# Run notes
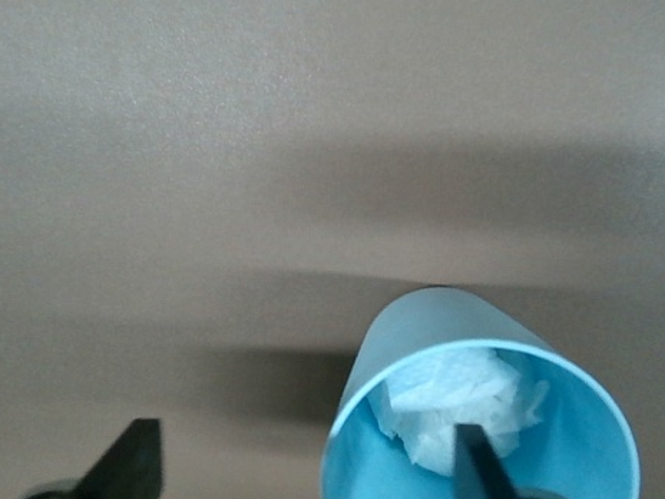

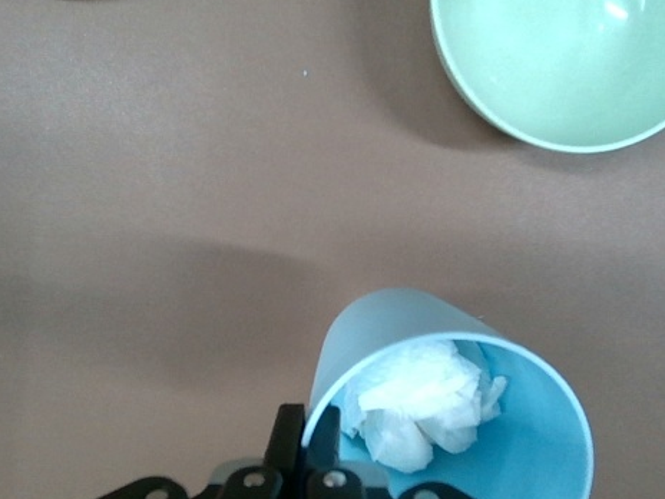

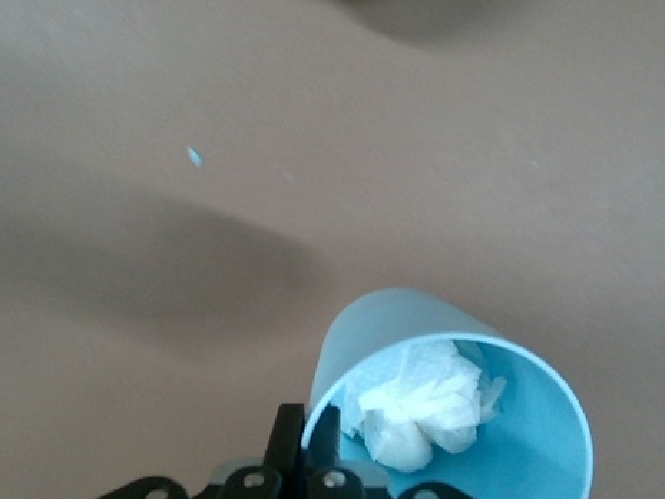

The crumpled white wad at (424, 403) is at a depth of 17.7cm.
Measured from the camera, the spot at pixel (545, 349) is 32.2cm away.
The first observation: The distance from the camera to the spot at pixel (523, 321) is 20.9cm.
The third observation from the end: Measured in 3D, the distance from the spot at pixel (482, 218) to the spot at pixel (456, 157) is 2.4cm.
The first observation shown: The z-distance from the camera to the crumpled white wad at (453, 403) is 17.3cm.
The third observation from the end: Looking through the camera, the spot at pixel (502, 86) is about 19.2cm away.
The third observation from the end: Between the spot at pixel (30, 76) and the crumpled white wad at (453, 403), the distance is 18.7cm.
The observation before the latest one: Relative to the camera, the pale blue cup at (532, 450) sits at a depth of 16.1cm.
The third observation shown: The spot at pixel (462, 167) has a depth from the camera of 29.8cm.
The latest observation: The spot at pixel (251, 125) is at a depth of 28.5cm.
